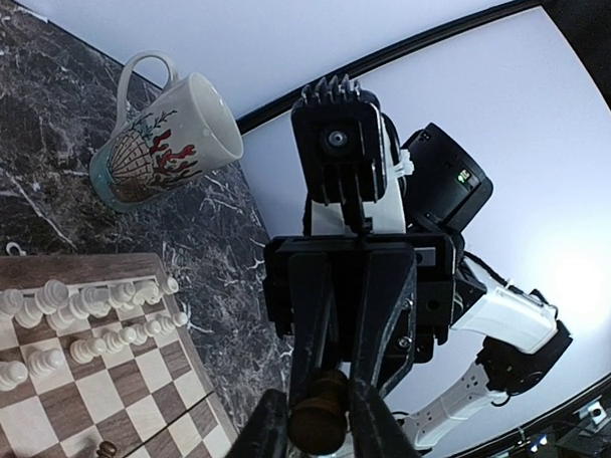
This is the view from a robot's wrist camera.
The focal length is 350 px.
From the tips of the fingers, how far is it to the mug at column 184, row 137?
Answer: 23.6 cm
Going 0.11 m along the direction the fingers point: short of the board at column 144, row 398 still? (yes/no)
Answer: No
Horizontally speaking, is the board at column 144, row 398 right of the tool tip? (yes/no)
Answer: No
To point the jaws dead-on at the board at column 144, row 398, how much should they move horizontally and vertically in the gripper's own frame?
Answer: 12.7 cm left and 11.8 cm down
